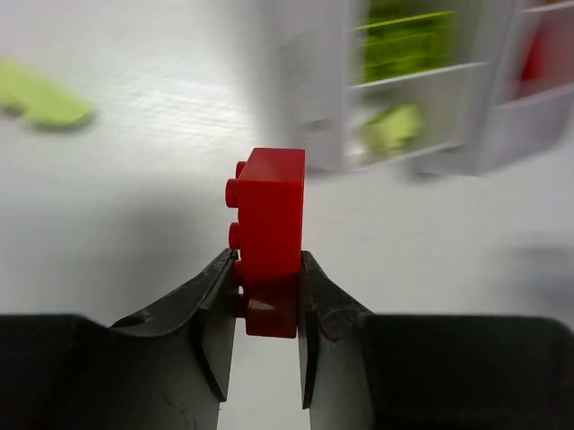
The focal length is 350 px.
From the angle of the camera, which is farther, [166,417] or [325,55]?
[325,55]

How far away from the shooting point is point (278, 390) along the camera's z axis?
30.6cm

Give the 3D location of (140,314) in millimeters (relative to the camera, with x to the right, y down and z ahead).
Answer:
(-32, 22, 79)

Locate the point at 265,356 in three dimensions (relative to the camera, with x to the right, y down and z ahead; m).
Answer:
(-0.013, 0.117, 0.297)

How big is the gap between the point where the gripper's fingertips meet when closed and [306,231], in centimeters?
15.0

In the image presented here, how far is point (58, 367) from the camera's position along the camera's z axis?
1.30 inches

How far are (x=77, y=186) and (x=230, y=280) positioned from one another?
0.171m

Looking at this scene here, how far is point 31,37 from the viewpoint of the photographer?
0.214 meters

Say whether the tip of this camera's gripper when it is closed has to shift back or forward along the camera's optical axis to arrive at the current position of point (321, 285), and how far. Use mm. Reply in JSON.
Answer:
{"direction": "back", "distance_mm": 48}

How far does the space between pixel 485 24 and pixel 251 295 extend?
207mm

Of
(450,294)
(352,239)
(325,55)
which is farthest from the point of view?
(450,294)

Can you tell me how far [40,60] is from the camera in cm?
21.7

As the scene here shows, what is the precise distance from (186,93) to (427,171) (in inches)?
7.98

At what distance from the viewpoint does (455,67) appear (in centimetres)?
21.5

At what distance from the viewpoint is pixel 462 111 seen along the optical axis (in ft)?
0.780

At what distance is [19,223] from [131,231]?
67 mm

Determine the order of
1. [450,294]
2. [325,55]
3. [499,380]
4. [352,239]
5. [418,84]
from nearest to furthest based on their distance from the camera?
[499,380], [325,55], [418,84], [352,239], [450,294]

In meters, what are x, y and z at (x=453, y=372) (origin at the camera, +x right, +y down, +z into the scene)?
(0.015, 0.014, 0.031)

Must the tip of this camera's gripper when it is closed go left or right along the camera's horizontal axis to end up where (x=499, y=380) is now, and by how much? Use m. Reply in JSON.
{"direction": "right", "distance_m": 0.024}

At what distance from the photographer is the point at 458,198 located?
0.352 meters

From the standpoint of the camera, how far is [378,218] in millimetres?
321

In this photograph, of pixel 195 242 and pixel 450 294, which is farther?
pixel 450 294

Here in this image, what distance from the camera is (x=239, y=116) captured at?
26.5 centimetres

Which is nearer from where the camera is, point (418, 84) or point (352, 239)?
point (418, 84)

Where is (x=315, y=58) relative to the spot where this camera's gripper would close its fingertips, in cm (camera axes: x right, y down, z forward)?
(2.4, -10.4, 4.2)

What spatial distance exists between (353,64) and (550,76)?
0.173m

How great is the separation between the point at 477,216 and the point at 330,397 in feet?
1.190
